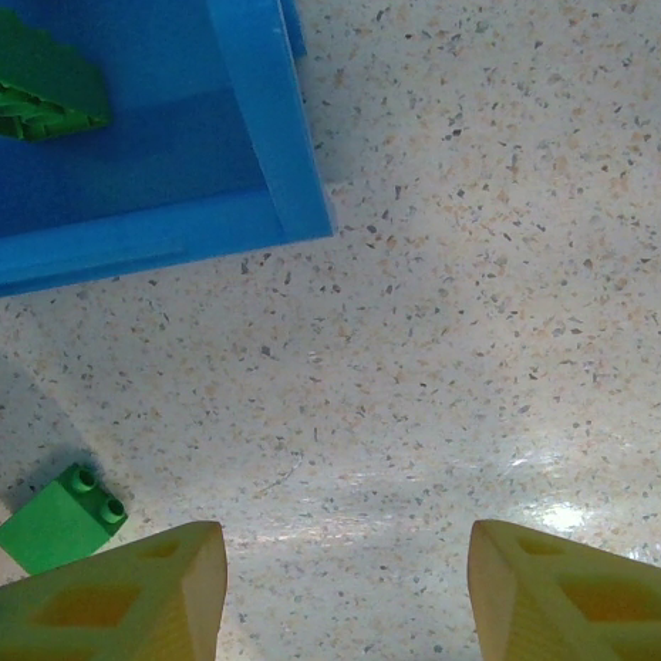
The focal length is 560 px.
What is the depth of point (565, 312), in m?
0.200
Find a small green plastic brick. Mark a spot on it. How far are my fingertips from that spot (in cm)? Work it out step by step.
Where the fingertips would meet: at (345, 549), depth ~ 9.3 cm
Small green plastic brick: at (74, 515), depth ~ 20.8 cm
Forward = object depth - fingertip depth = 20.8 - 9.3 = 11.5 cm
Right of the fingertips ~ -10.0 cm
Down from the fingertips ~ 3.0 cm
Straight-line distance = sqrt(forward**2 + right**2 + down**2) = sqrt(11.5**2 + (-10.0)**2 + 3.0**2) = 15.5 cm
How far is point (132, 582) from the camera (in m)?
0.070
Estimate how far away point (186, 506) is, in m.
0.222
